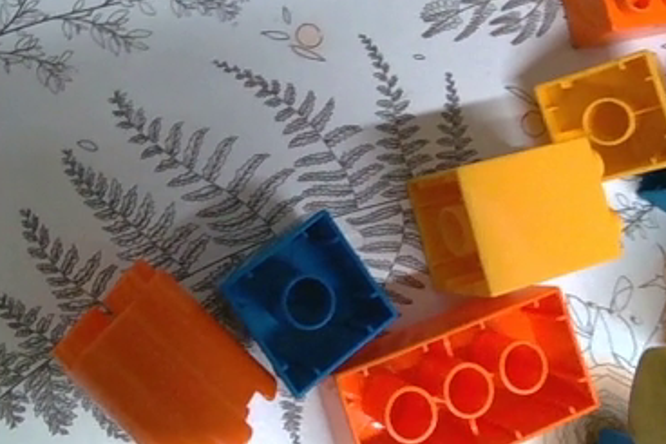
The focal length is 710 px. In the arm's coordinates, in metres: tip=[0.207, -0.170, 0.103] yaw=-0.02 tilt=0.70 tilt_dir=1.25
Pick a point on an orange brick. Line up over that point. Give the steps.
Orange brick: at (161, 370)
Spot straight below the gripper: (212, 342)
Error right in the image ≈ -0.011 m
Error up in the image ≈ -0.006 m
Image right, in the arm's axes = (cos(yaw), sin(yaw)) = (cos(-0.02), sin(-0.02)) = (1.000, -0.020)
Image up, in the arm's axes = (-sin(yaw), cos(yaw)) = (0.020, 1.000)
Move = error right × image right + error up × image up = -0.011 × (1.000, -0.020) + (-0.006) × (0.020, 1.000) = (-0.011, -0.006) m
New position = tip + move = (0.207, -0.170) + (-0.011, -0.006) = (0.196, -0.176) m
Length of the move = √((-0.011)² + (-0.006)²) = 0.013 m
Lined up before moving (within 0.02 m)? 0.013 < 0.02, so yes
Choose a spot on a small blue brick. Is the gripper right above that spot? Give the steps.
Small blue brick: at (308, 303)
Spot straight below the gripper: (212, 342)
Error right in the image ≈ 0.025 m
Error up in the image ≈ 0.007 m
Image right, in the arm's axes = (cos(yaw), sin(yaw)) = (cos(-0.02), sin(-0.02)) = (1.000, -0.020)
Image up, in the arm's axes = (-sin(yaw), cos(yaw)) = (0.020, 1.000)
Move = error right × image right + error up × image up = 0.025 × (1.000, -0.020) + 0.007 × (0.020, 1.000) = (0.025, 0.007) m
New position = tip + move = (0.207, -0.170) + (0.025, 0.007) = (0.232, -0.163) m
Length of the move = √(0.025² + 0.007²) = 0.026 m
Lined up (within 0.02 m)? 0.026 ≥ 0.02, so no
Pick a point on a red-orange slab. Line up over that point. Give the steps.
Red-orange slab: at (466, 388)
Spot straight below the gripper: (212, 342)
Error right in the image ≈ 0.065 m
Error up in the image ≈ -0.014 m
Image right, in the arm's axes = (cos(yaw), sin(yaw)) = (cos(-0.02), sin(-0.02)) = (1.000, -0.020)
Image up, in the arm's axes = (-sin(yaw), cos(yaw)) = (0.020, 1.000)
Move = error right × image right + error up × image up = 0.065 × (1.000, -0.020) + (-0.014) × (0.020, 1.000) = (0.065, -0.015) m
New position = tip + move = (0.207, -0.170) + (0.065, -0.015) = (0.272, -0.185) m
Length of the move = √(0.065² + (-0.015)²) = 0.067 m
Lined up before moving (within 0.02 m)? 0.067 ≥ 0.02, so no
